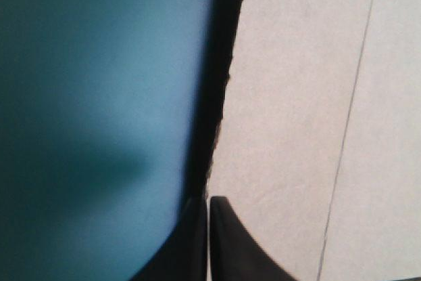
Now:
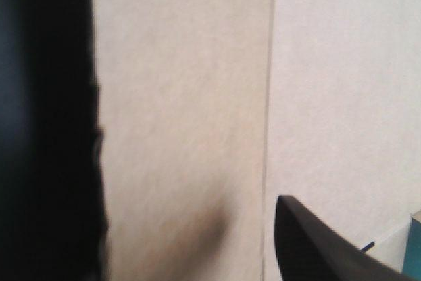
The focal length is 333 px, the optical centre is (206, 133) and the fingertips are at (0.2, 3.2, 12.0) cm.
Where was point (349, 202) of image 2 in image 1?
[403, 227]
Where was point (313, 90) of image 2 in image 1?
[385, 120]
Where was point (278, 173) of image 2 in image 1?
[348, 175]
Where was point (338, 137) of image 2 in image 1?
[401, 167]
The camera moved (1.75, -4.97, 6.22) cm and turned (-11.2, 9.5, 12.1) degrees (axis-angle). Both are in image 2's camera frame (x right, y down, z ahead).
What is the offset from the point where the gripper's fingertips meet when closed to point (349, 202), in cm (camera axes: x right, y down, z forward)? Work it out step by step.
Same point in image 1: (403, 227)
Lens distortion: small
With the camera's turn undone = (403, 227) rotated by (11.2, -9.5, -12.1) degrees = (338, 122)
Parallax in y = 122 - 202 = -80 px
Pixels from centre = 122 - 133 = -11 px
Depth = (focal length * move down - pixels from centre * move ahead) / parallax = (333 * (-4.97) - (-11) * 6.22) / (-80) = (-1655.01 - (-68.42)) / (-80) = -1586.59 / (-80) = 19.8 cm
Right of the camera = (x - centre x) * depth / focal length = (349 - 206) * 19.8 / 333 = 8.5 cm
Down from the camera = (y - centre y) * depth / focal length = (202 - 133) * 19.8 / 333 = 4.1 cm
From the fingertips = (right, down, depth) - fingertips = (8.5, 4.1, 19.8) - (0.2, 3.2, 12.0) = (8.3, 0.9, 7.8) cm
Would the fingertips close on that exact spot? no
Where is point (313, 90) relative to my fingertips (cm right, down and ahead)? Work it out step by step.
Same point in image 1: (385, 120)
Lens distortion: small
With the camera's turn undone = (385, 120) rotated by (11.2, -9.5, -12.1) degrees = (311, 26)
Parallax in y = 26 - 90 = -64 px
Pixels from centre = 26 - 133 = -107 px
Depth = (focal length * move down - pixels from centre * move ahead) / parallax = (333 * (-4.97) - (-107) * 6.22) / (-64) = (-1655.01 - (-665.54)) / (-64) = -989.47 / (-64) = 15.5 cm
Right of the camera = (x - centre x) * depth / focal length = (313 - 206) * 15.5 / 333 = 5.0 cm
Down from the camera = (y - centre y) * depth / focal length = (90 - 133) * 15.5 / 333 = -2.0 cm
From the fingertips = (right, down, depth) - fingertips = (5.0, -2.0, 15.5) - (0.2, 3.2, 12.0) = (4.8, -5.2, 3.5) cm
Would the fingertips close on that exact spot? no
